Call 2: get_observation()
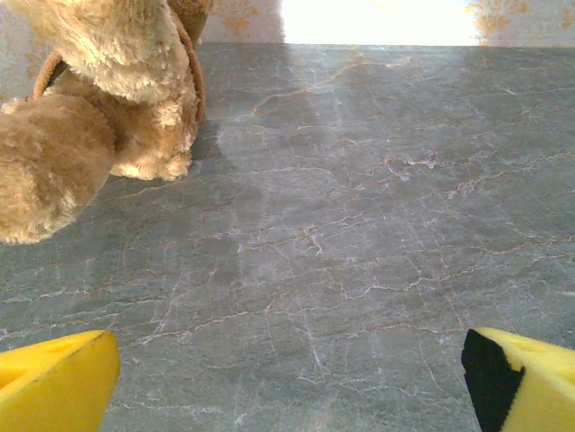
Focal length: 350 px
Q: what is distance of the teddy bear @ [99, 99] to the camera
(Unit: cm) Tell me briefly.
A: Close to 20.7 centimetres.
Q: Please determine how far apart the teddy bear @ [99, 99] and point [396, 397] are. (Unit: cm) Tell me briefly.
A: About 22.3 centimetres.
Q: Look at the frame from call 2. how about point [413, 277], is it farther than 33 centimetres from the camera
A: No.
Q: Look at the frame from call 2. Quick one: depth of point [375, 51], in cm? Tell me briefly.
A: The depth is 39.6 centimetres.
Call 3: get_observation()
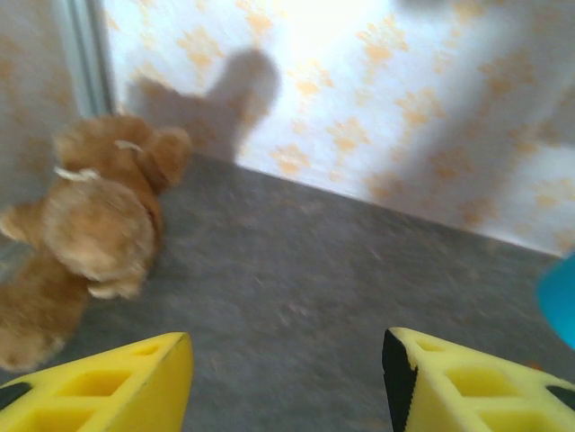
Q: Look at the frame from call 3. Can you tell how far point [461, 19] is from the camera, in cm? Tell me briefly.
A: Approximately 36.7 centimetres.
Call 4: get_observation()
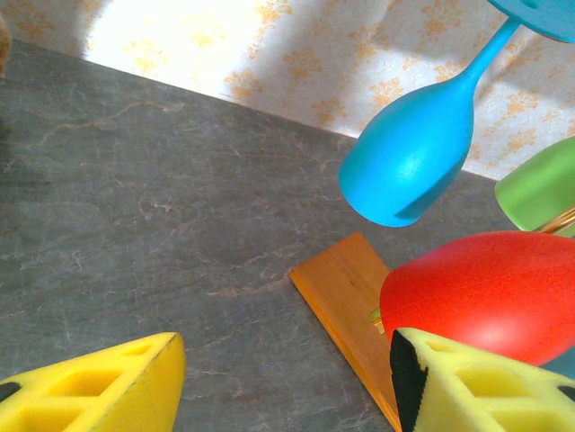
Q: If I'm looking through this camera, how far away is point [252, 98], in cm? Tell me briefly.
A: Its depth is about 55.4 centimetres.
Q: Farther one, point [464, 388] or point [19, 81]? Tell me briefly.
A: Point [19, 81], I'd say.
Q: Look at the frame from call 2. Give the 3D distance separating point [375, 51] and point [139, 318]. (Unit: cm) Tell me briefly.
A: Somewhere around 36.5 centimetres.
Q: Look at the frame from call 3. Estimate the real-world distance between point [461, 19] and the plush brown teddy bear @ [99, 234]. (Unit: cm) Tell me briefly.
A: The distance is about 40.0 centimetres.
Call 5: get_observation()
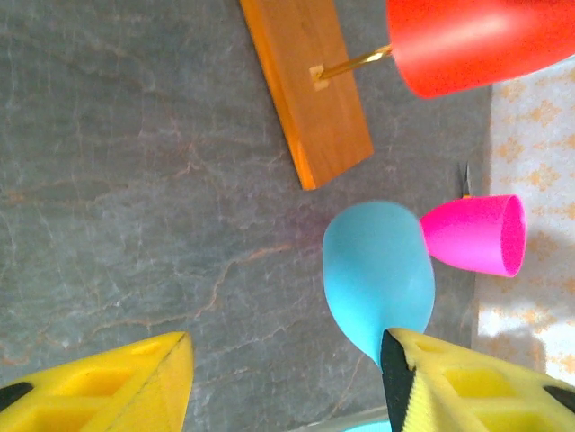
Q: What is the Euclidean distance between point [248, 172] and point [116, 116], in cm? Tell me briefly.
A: 12.4 centimetres
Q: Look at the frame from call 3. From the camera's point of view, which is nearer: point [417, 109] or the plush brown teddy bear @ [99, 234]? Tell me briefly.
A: It's the plush brown teddy bear @ [99, 234].
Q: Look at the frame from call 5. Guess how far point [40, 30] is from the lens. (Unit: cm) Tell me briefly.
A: I'd estimate 22.9 centimetres.
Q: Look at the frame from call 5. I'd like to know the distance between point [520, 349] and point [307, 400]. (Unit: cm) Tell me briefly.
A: roughly 54.1 centimetres
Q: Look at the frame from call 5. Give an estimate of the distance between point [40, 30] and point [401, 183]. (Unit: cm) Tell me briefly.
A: ~45.4 centimetres
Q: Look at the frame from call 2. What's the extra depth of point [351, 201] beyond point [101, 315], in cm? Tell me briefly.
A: About 4.6 centimetres further away.
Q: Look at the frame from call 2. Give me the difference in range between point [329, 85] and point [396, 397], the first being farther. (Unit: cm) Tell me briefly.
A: Roughly 19.5 centimetres farther from the camera.
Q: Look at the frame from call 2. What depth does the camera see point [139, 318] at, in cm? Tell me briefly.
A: Somewhere near 18.8 centimetres.
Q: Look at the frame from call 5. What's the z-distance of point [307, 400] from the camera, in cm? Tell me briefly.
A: The camera is 38.9 centimetres from point [307, 400].
